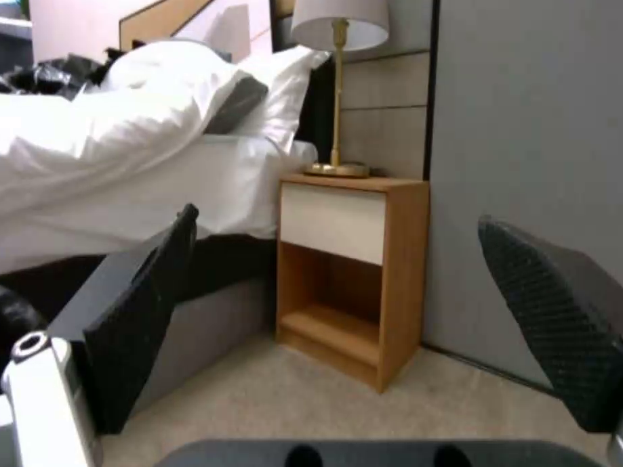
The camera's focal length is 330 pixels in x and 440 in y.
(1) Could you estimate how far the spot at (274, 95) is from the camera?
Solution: 110.3 cm.
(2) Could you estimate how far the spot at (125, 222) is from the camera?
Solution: 70.8 cm.
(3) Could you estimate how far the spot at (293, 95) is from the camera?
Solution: 113.1 cm.
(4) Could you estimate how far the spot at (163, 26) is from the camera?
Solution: 179.4 cm.
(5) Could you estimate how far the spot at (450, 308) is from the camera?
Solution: 101.9 cm.
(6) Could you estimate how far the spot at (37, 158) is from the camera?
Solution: 55.7 cm.
